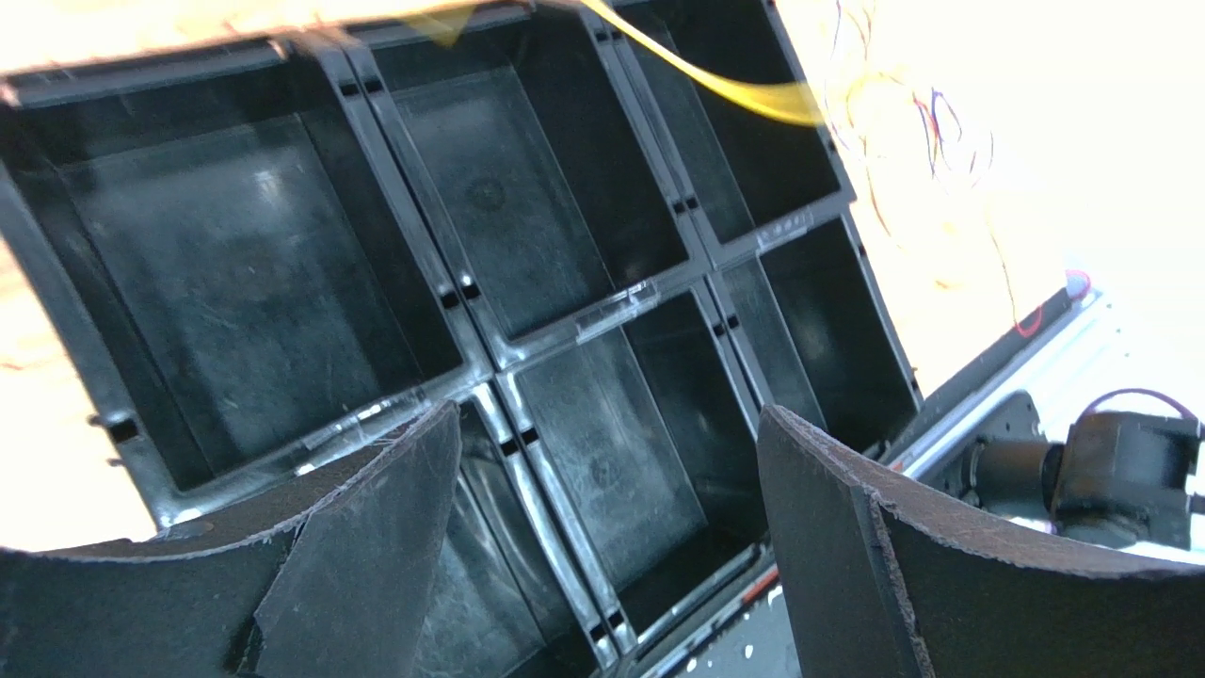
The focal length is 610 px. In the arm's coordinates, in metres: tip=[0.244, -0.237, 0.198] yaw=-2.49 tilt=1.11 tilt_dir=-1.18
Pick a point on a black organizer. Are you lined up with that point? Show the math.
Black organizer: pixel (286, 302)
Going straight down, the gripper lands at: (484, 432)
Offset right in the image ≈ -0.078 m
Offset up in the image ≈ 0.059 m
Image right, in the arm's axes = (cos(yaw), sin(yaw)) = (cos(-2.49), sin(-2.49)) = (-0.795, -0.606)
Image up, in the arm's axes = (-sin(yaw), cos(yaw)) = (0.606, -0.795)
Move = offset right * image right + offset up * image up = -0.078 * (-0.795, -0.606) + 0.059 * (0.606, -0.795) = (0.098, 0.000) m
Goal = tip + move = (0.244, -0.237) + (0.098, 0.000) = (0.342, -0.237) m
Length of the move = sqrt(0.098^2 + 0.000^2) = 0.098 m
Lined up (within 0.02 m)? 0.098 >= 0.02, so no
